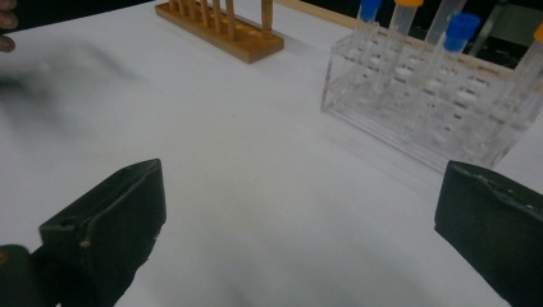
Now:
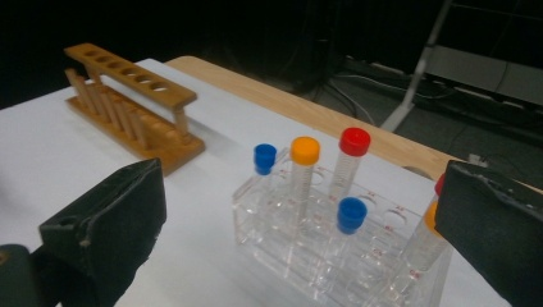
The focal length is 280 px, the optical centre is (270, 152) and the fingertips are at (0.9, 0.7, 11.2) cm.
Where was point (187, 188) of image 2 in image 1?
[270, 73]
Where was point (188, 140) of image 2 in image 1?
[270, 35]
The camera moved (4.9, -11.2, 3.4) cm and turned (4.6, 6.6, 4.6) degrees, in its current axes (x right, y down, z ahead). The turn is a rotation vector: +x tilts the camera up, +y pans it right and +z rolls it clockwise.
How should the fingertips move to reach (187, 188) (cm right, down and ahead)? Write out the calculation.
Same point in image 1: (270, 73)
Lens distortion: small
With the camera's turn undone = (270, 73) rotated by (-4.6, -6.6, -4.6) degrees = (233, 98)
Shift in y = 98 - 188 = -90 px
Pixels from centre = 98 - 152 = -54 px
Depth = (focal length * move down - pixels from centre * move ahead) / shift = (280 * (-11.2) - (-54) * 3.4) / (-90) = (-3136 - (-183.6)) / (-90) = -2952.4 / (-90) = 32.8 cm
Right of the camera ~ -9.9 cm
Down from the camera ~ 4.2 cm
From the fingertips = (right, down, depth) - fingertips = (-9.9, 4.2, 32.8) - (0.9, 0.7, 11.2) = (-10.8, 3.5, 21.6) cm
Would the fingertips close on that exact spot? no
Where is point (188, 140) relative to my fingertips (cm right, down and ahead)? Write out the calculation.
Same point in image 1: (270, 35)
Lens distortion: small
With the camera's turn undone = (270, 35) rotated by (-4.6, -6.6, -4.6) degrees = (230, 61)
Shift in y = 61 - 140 = -79 px
Pixels from centre = 61 - 152 = -91 px
Depth = (focal length * move down - pixels from centre * move ahead) / shift = (280 * (-11.2) - (-91) * 3.4) / (-79) = (-3136 - (-309.4)) / (-79) = -2826.6 / (-79) = 35.8 cm
Right of the camera ~ -10.5 cm
Down from the camera ~ -1.7 cm
From the fingertips = (right, down, depth) - fingertips = (-10.5, -1.7, 35.8) - (0.9, 0.7, 11.2) = (-11.4, -2.4, 24.6) cm
Would the fingertips close on that exact spot? no
